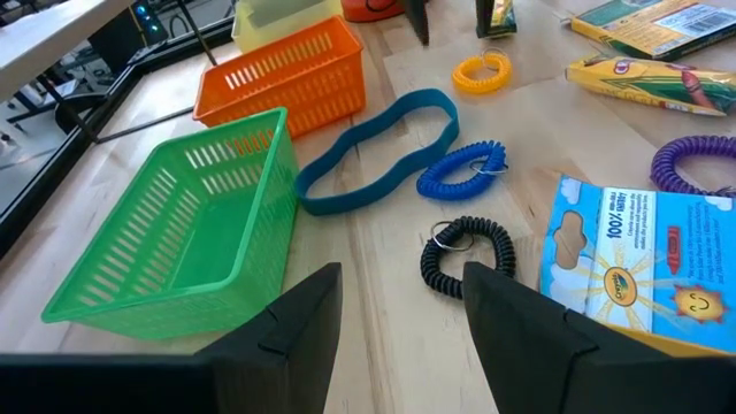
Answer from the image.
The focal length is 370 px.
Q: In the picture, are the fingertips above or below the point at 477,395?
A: above
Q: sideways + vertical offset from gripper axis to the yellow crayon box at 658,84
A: 6.4 inches to the right / 2.0 inches up
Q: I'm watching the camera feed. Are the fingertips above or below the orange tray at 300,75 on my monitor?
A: below
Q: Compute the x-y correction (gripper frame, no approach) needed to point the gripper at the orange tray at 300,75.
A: 2.7 inches to the left / 2.2 inches up
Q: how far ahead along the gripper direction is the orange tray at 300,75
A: 8.6 inches
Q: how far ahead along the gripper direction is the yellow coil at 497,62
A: 9.7 inches
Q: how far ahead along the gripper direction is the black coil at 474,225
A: 3.7 inches
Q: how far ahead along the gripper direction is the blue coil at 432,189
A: 5.1 inches
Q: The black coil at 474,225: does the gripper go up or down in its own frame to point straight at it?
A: down
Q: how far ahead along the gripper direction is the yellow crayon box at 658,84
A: 5.5 inches
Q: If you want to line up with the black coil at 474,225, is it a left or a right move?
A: right
